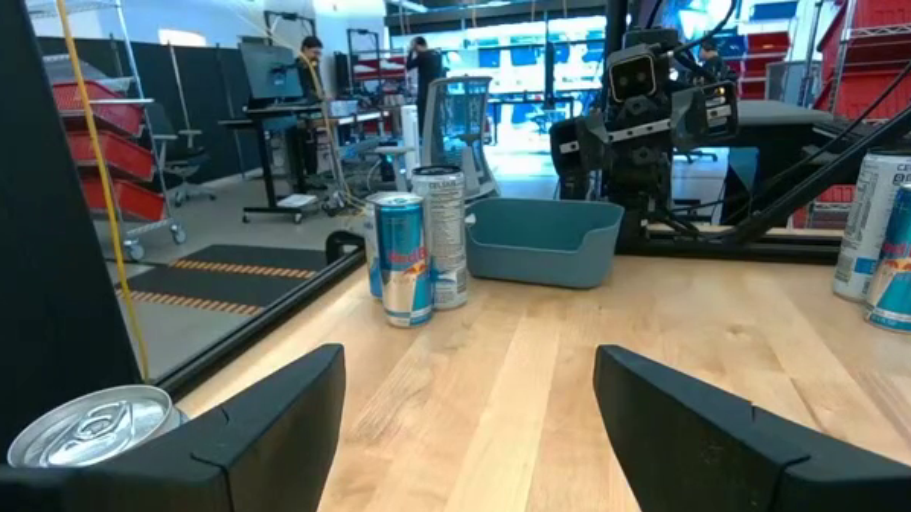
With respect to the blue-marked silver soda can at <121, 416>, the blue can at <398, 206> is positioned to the right in the frame.
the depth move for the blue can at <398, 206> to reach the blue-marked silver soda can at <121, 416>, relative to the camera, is closer
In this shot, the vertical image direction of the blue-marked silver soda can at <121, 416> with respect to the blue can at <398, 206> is down.
